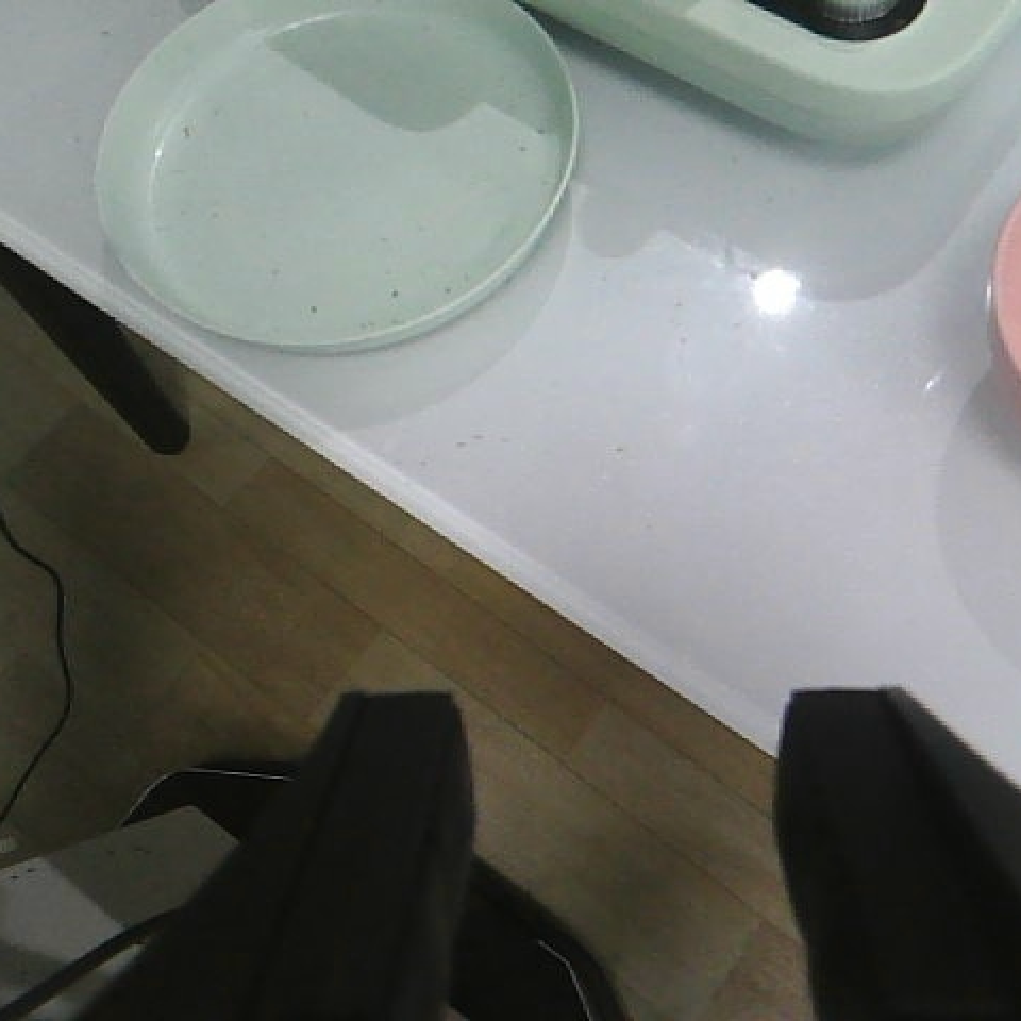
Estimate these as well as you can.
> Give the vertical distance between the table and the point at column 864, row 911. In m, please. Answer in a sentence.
Its height is 0.243 meters.
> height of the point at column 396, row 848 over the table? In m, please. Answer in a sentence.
It's 0.243 meters up.
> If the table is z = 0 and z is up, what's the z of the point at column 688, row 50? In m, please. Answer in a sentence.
It's 0.047 meters up.
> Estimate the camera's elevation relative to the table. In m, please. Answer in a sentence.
It's 0.332 meters up.
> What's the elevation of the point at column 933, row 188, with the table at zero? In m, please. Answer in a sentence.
It's 0.000 meters up.
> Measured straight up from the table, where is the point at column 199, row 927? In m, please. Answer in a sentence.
It's 0.249 meters up.
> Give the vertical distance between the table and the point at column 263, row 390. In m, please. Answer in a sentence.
Its height is 0.000 meters.
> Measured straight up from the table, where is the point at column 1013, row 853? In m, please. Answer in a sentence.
It's 0.245 meters up.
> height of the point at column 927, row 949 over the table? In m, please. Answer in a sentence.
It's 0.245 meters up.
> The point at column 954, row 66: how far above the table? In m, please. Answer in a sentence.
Its height is 0.058 meters.
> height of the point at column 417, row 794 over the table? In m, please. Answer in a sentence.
It's 0.238 meters up.
